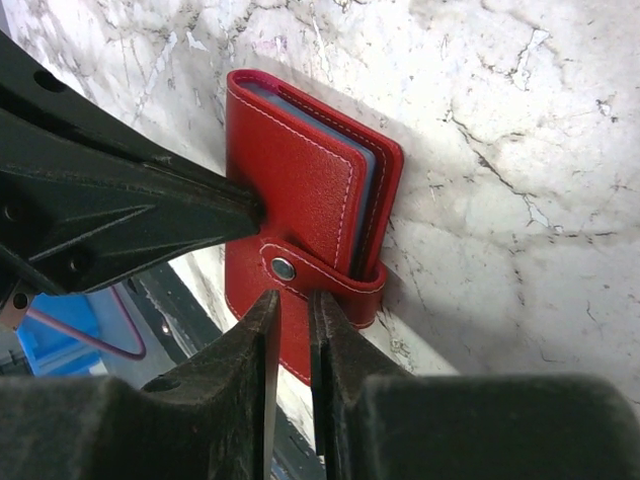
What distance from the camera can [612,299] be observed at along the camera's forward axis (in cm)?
9.4

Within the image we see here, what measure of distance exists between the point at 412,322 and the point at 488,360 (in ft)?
0.089

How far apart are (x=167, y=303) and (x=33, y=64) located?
0.832ft

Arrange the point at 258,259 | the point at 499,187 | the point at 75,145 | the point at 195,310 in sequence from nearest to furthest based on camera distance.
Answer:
the point at 499,187 < the point at 75,145 < the point at 258,259 < the point at 195,310

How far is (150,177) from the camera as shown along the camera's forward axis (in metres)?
0.141

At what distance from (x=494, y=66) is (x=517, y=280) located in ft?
0.169

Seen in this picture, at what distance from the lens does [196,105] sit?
0.214 meters

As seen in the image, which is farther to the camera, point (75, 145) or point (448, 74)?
point (75, 145)

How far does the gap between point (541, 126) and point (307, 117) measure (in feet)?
0.237

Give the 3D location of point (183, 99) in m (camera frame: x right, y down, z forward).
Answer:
(-0.070, -0.072, 0.224)

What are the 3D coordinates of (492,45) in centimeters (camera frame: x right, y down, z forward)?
(3.8, -4.3, 9.7)

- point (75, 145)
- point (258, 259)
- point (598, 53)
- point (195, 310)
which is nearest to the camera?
point (598, 53)

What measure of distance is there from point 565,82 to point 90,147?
0.442 feet

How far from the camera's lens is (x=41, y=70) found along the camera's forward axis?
141 millimetres

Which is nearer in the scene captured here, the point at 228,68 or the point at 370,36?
the point at 370,36

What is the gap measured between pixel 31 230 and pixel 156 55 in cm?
12.7

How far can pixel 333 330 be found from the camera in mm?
101

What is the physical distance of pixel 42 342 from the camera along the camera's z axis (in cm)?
69.9

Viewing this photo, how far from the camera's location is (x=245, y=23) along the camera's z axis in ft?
0.535

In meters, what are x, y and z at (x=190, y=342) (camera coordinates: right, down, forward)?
(-0.103, 0.082, 0.347)

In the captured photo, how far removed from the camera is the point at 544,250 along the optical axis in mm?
103

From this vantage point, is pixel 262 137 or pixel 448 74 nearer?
pixel 448 74

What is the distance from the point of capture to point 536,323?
110mm
